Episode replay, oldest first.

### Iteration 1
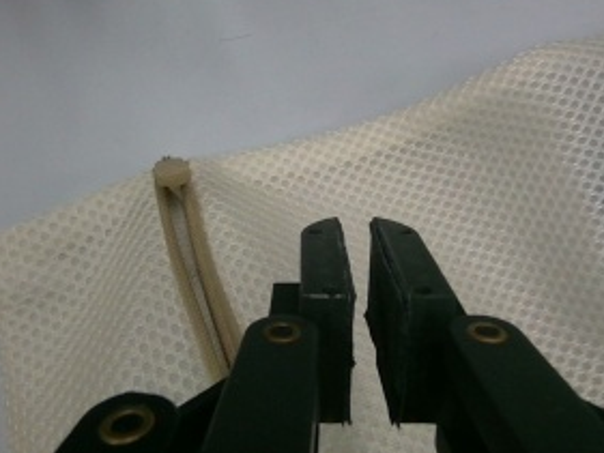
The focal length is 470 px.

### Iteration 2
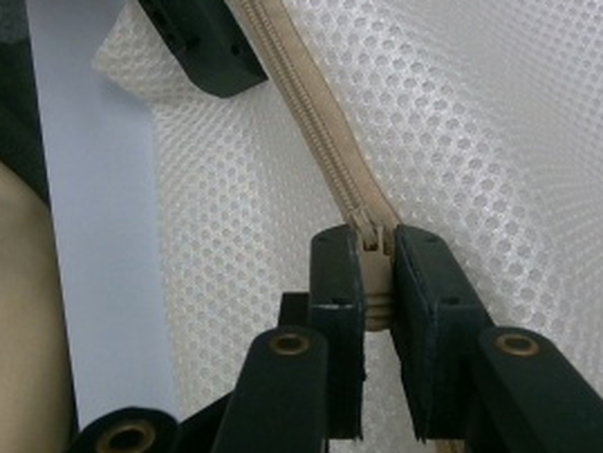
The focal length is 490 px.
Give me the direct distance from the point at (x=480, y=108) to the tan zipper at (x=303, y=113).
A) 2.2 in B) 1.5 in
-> B
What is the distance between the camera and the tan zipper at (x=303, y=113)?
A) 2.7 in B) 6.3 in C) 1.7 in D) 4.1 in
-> D
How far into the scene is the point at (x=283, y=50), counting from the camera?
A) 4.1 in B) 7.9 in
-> A
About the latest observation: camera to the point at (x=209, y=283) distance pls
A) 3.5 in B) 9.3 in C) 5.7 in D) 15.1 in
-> C
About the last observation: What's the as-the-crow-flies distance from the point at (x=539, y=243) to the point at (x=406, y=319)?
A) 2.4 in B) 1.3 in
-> B
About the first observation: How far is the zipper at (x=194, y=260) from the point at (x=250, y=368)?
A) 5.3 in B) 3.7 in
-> B
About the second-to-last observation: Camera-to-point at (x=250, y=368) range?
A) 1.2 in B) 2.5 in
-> B
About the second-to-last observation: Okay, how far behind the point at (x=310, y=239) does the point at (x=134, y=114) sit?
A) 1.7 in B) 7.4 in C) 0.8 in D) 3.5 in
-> D
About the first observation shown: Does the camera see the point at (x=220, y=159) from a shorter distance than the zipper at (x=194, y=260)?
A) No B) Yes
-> A
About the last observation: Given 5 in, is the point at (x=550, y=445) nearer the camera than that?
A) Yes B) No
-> A
